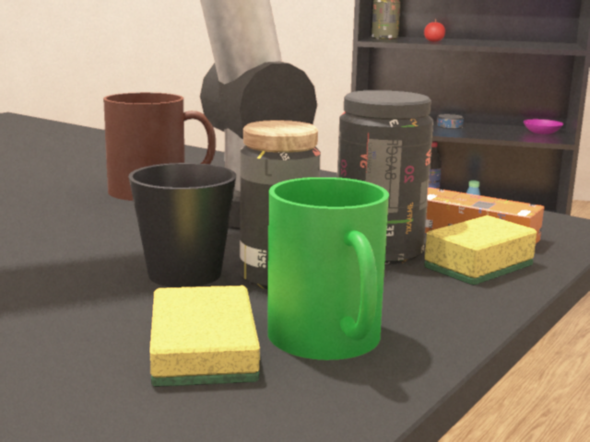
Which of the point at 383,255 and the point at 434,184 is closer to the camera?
the point at 383,255

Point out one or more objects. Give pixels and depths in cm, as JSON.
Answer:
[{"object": "jar", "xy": [391, 160], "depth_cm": 68.5}]

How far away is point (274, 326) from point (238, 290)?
0.158 feet

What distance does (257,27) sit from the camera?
2.500 feet

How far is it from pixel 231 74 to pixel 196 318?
1.048ft

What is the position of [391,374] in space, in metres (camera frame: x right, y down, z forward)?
(0.063, 0.100, 0.520)

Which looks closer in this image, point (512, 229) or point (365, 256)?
point (365, 256)

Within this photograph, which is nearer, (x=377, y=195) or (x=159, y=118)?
(x=377, y=195)

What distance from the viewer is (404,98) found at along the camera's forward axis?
702 millimetres

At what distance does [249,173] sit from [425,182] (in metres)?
0.172

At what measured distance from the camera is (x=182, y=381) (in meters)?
0.498

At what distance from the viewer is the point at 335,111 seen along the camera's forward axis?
410.5cm

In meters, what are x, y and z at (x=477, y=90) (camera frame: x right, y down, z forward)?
(0.612, -0.437, 2.668)

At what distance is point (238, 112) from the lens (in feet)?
2.508

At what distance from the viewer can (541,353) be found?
2315 millimetres

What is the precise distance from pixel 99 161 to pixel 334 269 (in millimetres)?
646

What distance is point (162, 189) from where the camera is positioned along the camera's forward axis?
0.618 metres

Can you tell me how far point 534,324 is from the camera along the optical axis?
618mm
